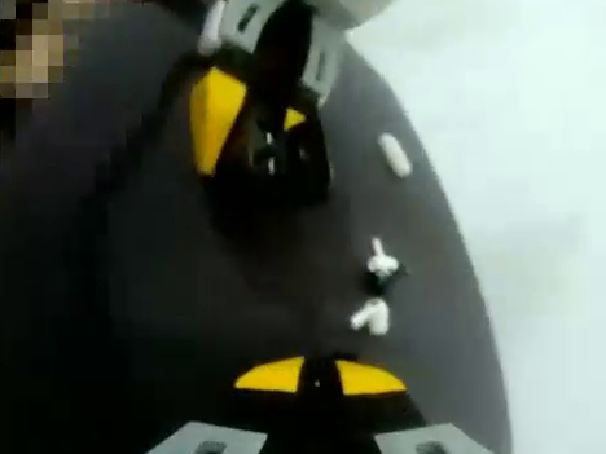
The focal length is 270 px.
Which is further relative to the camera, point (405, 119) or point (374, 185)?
point (405, 119)

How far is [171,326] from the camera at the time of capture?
3.44 inches

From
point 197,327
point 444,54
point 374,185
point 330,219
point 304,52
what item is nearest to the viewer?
point 197,327

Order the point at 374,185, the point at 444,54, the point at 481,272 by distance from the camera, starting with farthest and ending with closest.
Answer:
the point at 444,54, the point at 481,272, the point at 374,185

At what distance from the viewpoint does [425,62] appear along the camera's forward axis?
0.648 metres

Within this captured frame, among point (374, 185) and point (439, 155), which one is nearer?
point (374, 185)

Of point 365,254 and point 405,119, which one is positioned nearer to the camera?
point 365,254

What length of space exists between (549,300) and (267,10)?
0.630 m

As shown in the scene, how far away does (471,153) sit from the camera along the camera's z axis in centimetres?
54.3

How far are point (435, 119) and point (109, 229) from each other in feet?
2.421

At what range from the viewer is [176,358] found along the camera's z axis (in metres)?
0.083

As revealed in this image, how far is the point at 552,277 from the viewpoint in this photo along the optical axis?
14.58 inches

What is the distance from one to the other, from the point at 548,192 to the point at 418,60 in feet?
1.759

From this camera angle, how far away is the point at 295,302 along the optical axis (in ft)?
0.440

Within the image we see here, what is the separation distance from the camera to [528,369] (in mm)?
363

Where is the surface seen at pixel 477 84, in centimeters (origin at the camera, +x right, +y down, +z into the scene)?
(44.2, -37.7, 53.2)

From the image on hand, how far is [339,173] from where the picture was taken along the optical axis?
0.741ft

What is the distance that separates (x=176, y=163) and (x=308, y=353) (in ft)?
0.365

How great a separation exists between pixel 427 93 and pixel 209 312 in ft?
2.550

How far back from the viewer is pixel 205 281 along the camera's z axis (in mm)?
105

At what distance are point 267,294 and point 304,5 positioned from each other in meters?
0.174

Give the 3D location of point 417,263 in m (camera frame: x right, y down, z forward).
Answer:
(0.123, 0.039, 0.274)

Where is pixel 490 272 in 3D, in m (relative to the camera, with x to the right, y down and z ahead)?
(0.400, 0.095, 0.482)
